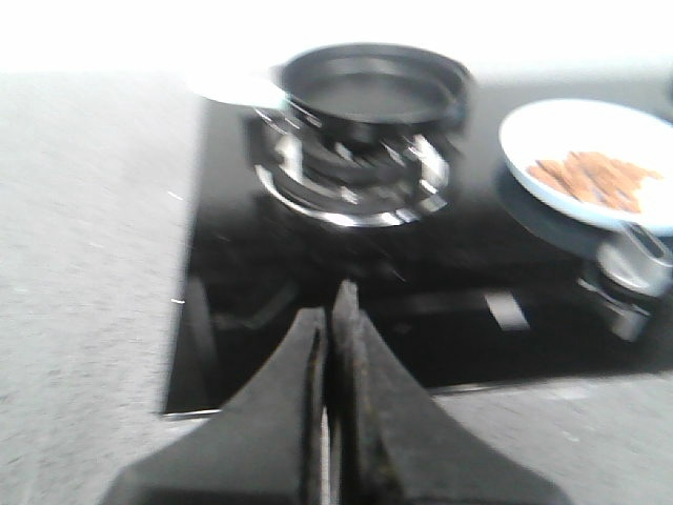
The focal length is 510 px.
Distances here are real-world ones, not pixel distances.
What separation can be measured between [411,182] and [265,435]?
0.35 m

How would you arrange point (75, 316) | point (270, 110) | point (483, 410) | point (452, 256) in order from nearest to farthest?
1. point (483, 410)
2. point (75, 316)
3. point (452, 256)
4. point (270, 110)

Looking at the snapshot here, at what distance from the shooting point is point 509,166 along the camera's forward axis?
0.49 meters

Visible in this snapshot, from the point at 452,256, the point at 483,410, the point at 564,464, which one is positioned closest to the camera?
the point at 564,464

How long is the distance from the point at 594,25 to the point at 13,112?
73.6 cm

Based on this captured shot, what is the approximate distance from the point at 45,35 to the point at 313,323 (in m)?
0.67

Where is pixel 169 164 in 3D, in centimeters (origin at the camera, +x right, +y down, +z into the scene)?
(-15.8, -6.1, 48.7)

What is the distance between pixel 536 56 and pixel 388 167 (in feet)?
1.36

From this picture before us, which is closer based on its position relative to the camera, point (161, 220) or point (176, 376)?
point (176, 376)

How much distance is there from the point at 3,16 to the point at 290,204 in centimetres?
45.7

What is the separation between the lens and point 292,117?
0.40 metres

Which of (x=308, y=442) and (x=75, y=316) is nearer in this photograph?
(x=308, y=442)

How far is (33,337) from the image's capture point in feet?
1.08

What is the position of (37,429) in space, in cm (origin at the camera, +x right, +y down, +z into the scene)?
(-16.2, 10.8, 28.1)

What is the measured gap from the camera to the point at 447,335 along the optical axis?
1.080 feet

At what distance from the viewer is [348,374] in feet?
0.32

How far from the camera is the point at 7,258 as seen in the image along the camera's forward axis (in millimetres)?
385

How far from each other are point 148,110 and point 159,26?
0.14 meters

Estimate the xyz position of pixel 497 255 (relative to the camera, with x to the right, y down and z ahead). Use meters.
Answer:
(0.121, 0.020, 0.389)

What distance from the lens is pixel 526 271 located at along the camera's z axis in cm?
37.5

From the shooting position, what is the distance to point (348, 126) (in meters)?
0.37

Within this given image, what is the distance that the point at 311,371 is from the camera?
92 mm

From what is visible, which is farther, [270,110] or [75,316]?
[270,110]
